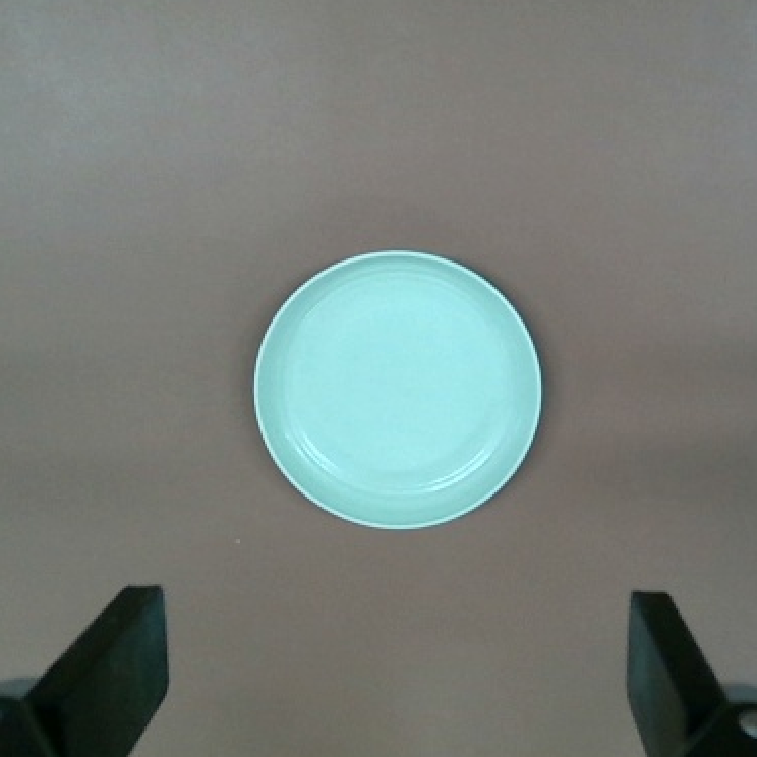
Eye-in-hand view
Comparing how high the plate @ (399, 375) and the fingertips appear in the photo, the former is higher.
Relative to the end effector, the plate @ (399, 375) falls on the left.
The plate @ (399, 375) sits 0.562m from the camera.
